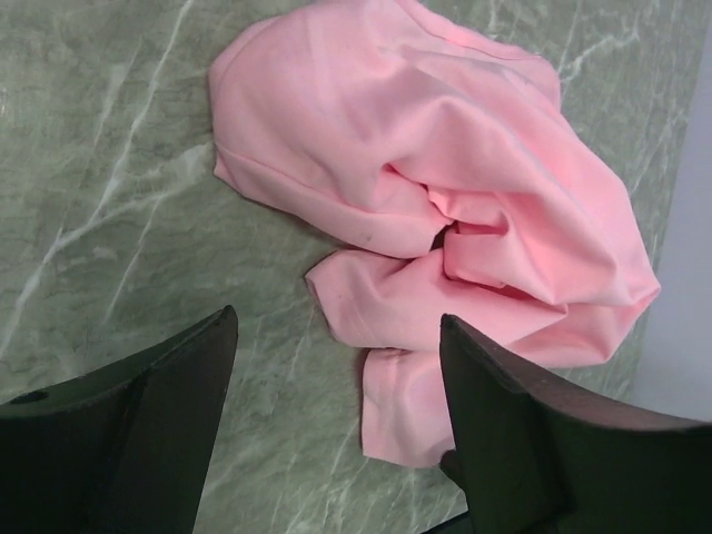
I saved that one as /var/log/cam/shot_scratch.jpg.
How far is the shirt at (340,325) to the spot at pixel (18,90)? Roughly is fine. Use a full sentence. Between the shirt at (340,325) and the spot at pixel (18,90), the distance is 18cm.
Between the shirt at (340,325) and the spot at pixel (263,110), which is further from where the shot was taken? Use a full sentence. Of the two, the spot at pixel (263,110) and the shirt at (340,325), the farther is the shirt at (340,325).
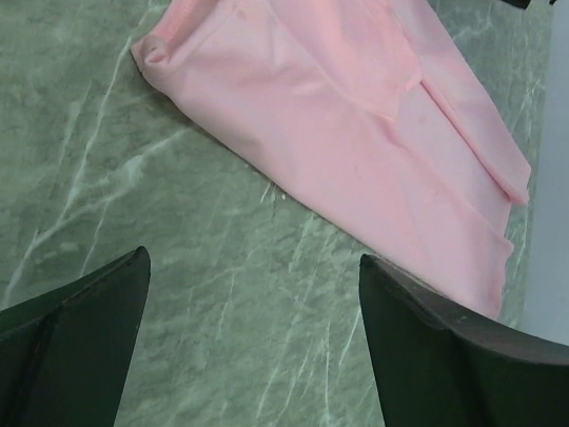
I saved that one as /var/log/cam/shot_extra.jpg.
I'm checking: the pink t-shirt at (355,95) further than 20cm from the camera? yes
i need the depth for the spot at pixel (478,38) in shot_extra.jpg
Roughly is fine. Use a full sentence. Along the camera's viewing axis, the spot at pixel (478,38) in shot_extra.jpg is 53cm out.
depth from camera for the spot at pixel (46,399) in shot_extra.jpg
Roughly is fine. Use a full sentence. The depth of the spot at pixel (46,399) in shot_extra.jpg is 8cm.
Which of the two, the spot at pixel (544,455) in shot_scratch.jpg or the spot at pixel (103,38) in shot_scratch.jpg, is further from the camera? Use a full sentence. Of the spot at pixel (544,455) in shot_scratch.jpg and the spot at pixel (103,38) in shot_scratch.jpg, the more distant from the viewpoint is the spot at pixel (103,38) in shot_scratch.jpg.
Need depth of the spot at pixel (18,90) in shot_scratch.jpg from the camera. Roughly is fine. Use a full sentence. From where the picture was taken, the spot at pixel (18,90) in shot_scratch.jpg is about 16cm away.
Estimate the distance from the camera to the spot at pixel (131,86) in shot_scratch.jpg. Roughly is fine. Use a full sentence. From where the picture was taken, the spot at pixel (131,86) in shot_scratch.jpg is about 18cm away.
